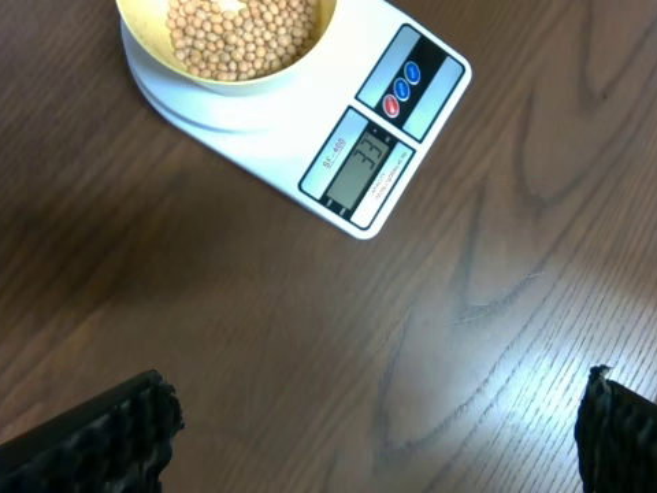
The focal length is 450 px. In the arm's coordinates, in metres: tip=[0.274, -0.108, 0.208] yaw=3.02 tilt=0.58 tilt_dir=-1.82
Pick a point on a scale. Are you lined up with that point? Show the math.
Scale: at (330, 136)
Spot straight below the gripper: (351, 332)
Error right in the picture ≈ -0.018 m
Error up in the picture ≈ 0.131 m
Picture right, in the arm's axes = (cos(yaw), sin(yaw)) = (cos(3.02), sin(3.02)) = (-0.993, 0.121)
Picture up, in the arm's axes = (-sin(yaw), cos(yaw)) = (-0.121, -0.993)
Move = error right × picture right + error up × picture up = -0.018 × (-0.993, 0.121) + 0.131 × (-0.121, -0.993) = (0.002, -0.132) m
New position = tip + move = (0.274, -0.108) + (0.002, -0.132) = (0.276, -0.240) m
Length of the move = √(0.002² + (-0.132)²) = 0.132 m
Lined up (within 0.02 m)? 0.132 ≥ 0.02, so no
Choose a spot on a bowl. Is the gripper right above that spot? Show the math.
Bowl: at (156, 32)
Spot straight below the gripper: (351, 332)
Error right in the picture ≈ -0.119 m
Error up in the picture ≈ 0.175 m
Picture right, in the arm's axes = (cos(yaw), sin(yaw)) = (cos(3.02), sin(3.02)) = (-0.993, 0.121)
Picture up, in the arm's axes = (-sin(yaw), cos(yaw)) = (-0.121, -0.993)
Move = error right × picture right + error up × picture up = -0.119 × (-0.993, 0.121) + 0.175 × (-0.121, -0.993) = (0.097, -0.188) m
New position = tip + move = (0.274, -0.108) + (0.097, -0.188) = (0.371, -0.296) m
Length of the move = √(0.097² + (-0.188)²) = 0.212 m
Lined up (within 0.02 m)? 0.212 ≥ 0.02, so no
